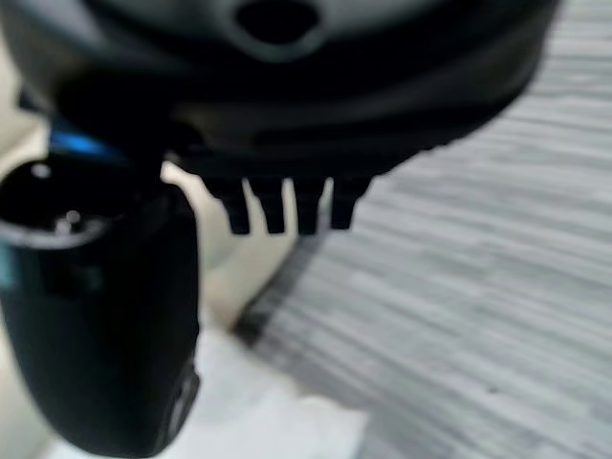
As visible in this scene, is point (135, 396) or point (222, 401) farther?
point (222, 401)

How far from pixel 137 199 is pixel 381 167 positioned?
63 millimetres

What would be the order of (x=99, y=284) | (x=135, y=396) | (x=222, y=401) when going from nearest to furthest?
(x=99, y=284)
(x=135, y=396)
(x=222, y=401)

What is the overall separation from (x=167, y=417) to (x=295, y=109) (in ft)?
0.368

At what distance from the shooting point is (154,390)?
9.1 cm

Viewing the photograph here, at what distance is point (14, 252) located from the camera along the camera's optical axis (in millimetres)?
58

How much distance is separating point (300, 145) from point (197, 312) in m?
0.071

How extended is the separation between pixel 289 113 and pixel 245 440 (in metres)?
0.438

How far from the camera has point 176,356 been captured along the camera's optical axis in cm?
9.5

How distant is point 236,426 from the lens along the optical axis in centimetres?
38.1

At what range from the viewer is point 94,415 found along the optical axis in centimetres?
8.5

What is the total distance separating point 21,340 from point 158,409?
0.153 feet

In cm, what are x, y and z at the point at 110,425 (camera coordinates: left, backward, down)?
(6.0, -8.9, 5.8)

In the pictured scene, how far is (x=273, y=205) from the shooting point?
0.122m

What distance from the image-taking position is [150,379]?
0.088m

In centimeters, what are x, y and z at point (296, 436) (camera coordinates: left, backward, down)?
(1.3, -42.3, 29.1)

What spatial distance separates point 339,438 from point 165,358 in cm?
48.8

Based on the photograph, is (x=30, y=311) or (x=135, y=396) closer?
(x=30, y=311)

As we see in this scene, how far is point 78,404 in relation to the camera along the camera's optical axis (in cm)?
8.2

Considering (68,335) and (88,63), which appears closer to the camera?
(88,63)

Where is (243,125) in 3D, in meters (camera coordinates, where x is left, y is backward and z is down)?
(0.013, -0.058, -0.023)

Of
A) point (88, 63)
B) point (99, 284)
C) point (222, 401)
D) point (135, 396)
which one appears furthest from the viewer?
point (222, 401)

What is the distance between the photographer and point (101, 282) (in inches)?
2.61
